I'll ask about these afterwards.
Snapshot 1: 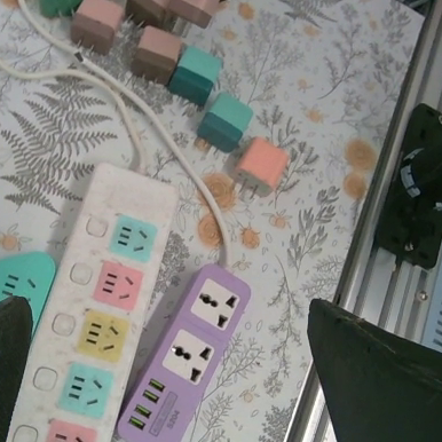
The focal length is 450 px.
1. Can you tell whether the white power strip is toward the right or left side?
left
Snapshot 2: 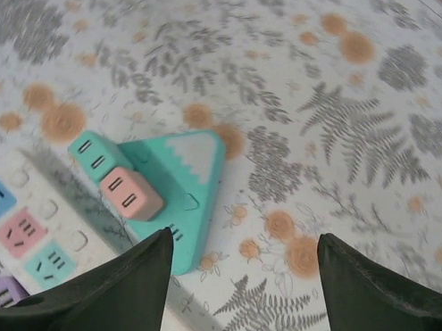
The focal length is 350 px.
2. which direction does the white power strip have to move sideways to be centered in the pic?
right
